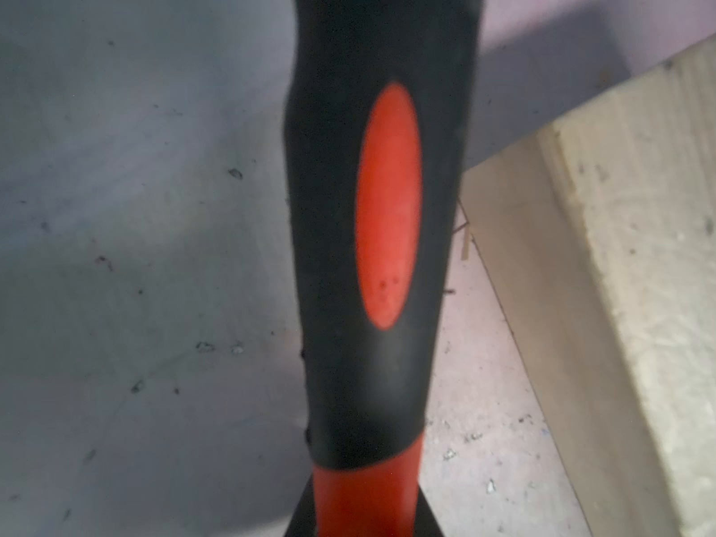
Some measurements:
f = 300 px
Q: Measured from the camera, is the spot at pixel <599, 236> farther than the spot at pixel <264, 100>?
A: No.
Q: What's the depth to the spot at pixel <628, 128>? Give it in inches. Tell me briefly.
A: Roughly 3 inches.
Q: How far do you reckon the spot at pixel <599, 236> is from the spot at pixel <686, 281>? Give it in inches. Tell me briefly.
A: 1 inch or so.
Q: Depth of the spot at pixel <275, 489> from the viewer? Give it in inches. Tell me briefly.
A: Looks like 4 inches.
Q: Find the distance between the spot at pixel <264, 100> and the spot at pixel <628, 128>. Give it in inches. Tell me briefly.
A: It's about 4 inches.
